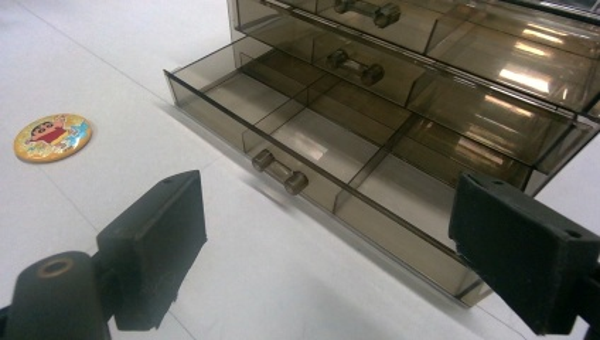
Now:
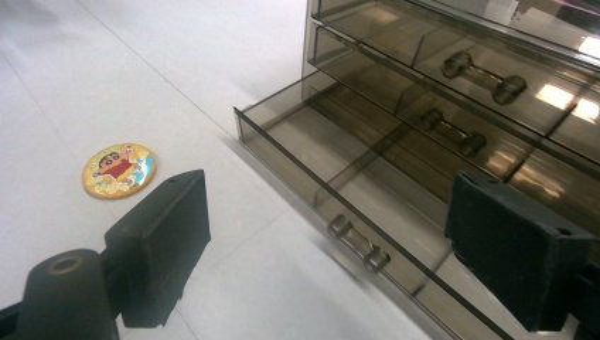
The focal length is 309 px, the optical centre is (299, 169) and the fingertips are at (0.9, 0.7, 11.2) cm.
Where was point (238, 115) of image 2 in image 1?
[168, 77]
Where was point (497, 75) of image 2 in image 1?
[376, 5]
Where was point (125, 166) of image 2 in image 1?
[59, 132]
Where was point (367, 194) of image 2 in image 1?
[294, 136]
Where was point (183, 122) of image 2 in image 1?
[120, 94]
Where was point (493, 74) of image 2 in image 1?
[373, 5]
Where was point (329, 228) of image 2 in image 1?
[253, 163]
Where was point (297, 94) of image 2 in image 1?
[230, 61]
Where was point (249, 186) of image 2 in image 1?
[184, 141]
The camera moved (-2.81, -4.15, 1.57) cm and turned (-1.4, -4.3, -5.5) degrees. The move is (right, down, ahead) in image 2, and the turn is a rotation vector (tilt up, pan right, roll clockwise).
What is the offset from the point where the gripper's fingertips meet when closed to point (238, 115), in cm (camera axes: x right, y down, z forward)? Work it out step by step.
In image 1: (168, 77)
Lens distortion: small
With the camera's turn undone = (168, 77) rotated by (1.4, 4.3, 5.5) degrees = (203, 61)
Disparity in y = 61 - 115 = -54 px
Pixels from centre = 61 - 169 = -108 px
Depth = (focal length * move down - pixels from centre * move ahead) / disparity = (309 * (-4.15) - (-108) * 1.57) / (-54) = (-1282.35 - (-169.56)) / (-54) = -1112.79 / (-54) = 20.6 cm
Right of the camera = (x - centre x) * depth / focal length = (238 - 299) * 20.6 / 309 = -4.1 cm
Down from the camera = (y - centre y) * depth / focal length = (115 - 169) * 20.6 / 309 = -3.6 cm
From the fingertips = (right, down, depth) - fingertips = (-4.1, -3.6, 20.6) - (0.9, 0.7, 11.2) = (-5.0, -4.3, 9.4) cm
Between the fingers? no
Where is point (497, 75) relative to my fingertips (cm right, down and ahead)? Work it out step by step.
In image 1: (376, 5)
Lens distortion: small
With the camera's turn undone = (376, 5) rotated by (1.4, 4.3, 5.5) degrees = (419, 1)
Disparity in x = 419 - 497 = -78 px
Pixels from centre = 419 - 299 = 120 px
Depth = (focal length * move right - pixels from centre * move ahead) / disparity = (309 * (-2.81) - 120 * 1.57) / (-78) = (-868.29 - 188.4) / (-78) = -1056.69 / (-78) = 13.5 cm
Right of the camera = (x - centre x) * depth / focal length = (497 - 299) * 13.5 / 309 = 8.7 cm
Down from the camera = (y - centre y) * depth / focal length = (75 - 169) * 13.5 / 309 = -4.1 cm
From the fingertips = (right, down, depth) - fingertips = (8.7, -4.1, 13.5) - (0.9, 0.7, 11.2) = (7.8, -4.8, 2.3) cm
Between the fingers? no
